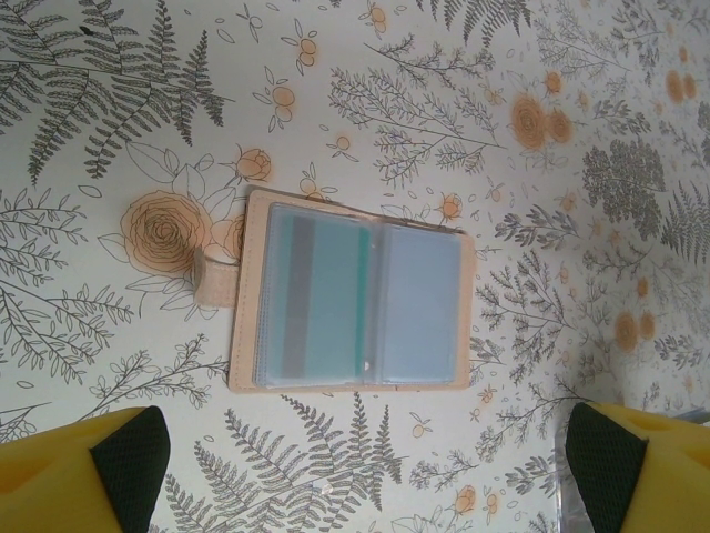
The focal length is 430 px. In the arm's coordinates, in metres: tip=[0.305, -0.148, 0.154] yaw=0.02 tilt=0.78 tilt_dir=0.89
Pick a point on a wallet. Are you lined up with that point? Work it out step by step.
Wallet: pixel (353, 299)
Spot straight below the gripper: (213, 366)
Gap right in the image ≈ 0.076 m
Gap up in the image ≈ 0.033 m
Image right, in the arm's axes = (cos(yaw), sin(yaw)) = (cos(0.02), sin(0.02)) = (1.000, 0.020)
Image up, in the arm's axes = (-sin(yaw), cos(yaw)) = (-0.020, 1.000)
Move = gap right × image right + gap up × image up = 0.076 × (1.000, 0.020) + 0.033 × (-0.020, 1.000) = (0.075, 0.035) m
Target = tip + move = (0.305, -0.148) + (0.075, 0.035) = (0.380, -0.113) m
Distance to move = √(0.075² + 0.035²) = 0.083 m
Lined up (within 0.02 m)? 0.083 ≥ 0.02, so no
